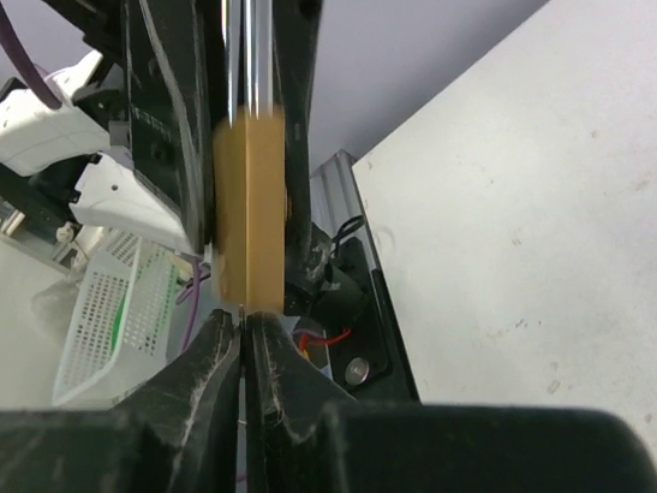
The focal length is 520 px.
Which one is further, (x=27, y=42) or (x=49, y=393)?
(x=49, y=393)

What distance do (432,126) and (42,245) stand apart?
2833 mm

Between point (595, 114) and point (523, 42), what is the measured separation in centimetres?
17.5

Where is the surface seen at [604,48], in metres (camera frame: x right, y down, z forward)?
(0.271, -0.196, 0.561)

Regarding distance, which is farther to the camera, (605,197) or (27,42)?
(27,42)

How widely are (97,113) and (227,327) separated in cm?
26.0

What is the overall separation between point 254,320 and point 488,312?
39.9cm

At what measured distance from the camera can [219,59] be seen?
154 mm

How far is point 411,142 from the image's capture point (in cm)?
70.3

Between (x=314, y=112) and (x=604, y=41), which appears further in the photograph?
(x=314, y=112)

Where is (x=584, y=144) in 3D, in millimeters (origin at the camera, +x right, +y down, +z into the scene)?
(232, -93, 516)

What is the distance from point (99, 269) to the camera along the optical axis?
3.471ft

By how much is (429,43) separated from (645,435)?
1.741 feet

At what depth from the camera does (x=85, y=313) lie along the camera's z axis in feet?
3.24

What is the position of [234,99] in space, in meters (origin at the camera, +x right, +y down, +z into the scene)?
(-0.023, -0.036, 0.125)

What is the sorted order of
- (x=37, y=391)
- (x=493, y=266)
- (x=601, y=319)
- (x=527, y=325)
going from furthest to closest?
(x=37, y=391), (x=493, y=266), (x=527, y=325), (x=601, y=319)

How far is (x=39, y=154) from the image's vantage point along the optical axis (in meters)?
0.41

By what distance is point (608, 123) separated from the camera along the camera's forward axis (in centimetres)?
51.0

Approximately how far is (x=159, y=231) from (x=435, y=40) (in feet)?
1.48

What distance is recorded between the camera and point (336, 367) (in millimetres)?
568

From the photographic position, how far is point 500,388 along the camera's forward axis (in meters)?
0.44

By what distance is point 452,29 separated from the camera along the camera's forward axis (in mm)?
707

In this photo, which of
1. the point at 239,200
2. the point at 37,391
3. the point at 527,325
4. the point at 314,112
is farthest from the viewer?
the point at 37,391
